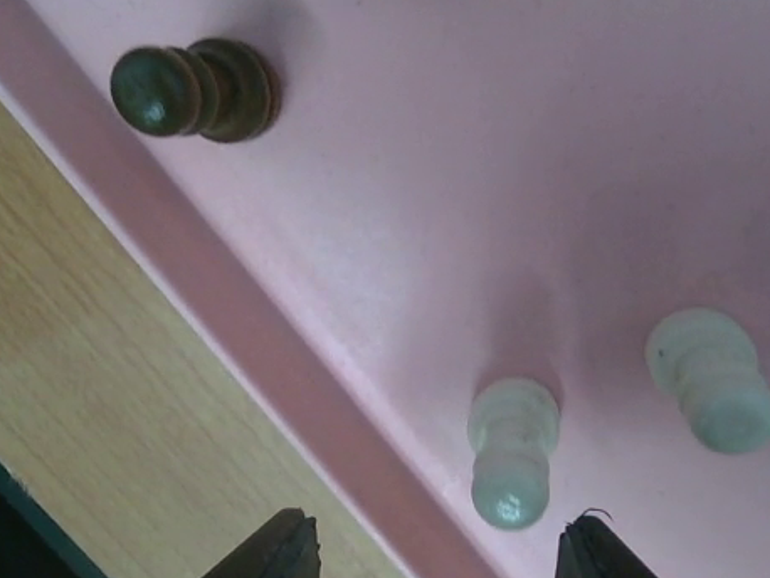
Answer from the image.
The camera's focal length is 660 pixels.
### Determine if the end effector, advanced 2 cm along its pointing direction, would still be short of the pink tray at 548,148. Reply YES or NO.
YES

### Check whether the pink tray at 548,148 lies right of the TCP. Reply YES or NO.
YES

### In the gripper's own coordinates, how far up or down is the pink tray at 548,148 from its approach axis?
up 5.1 cm

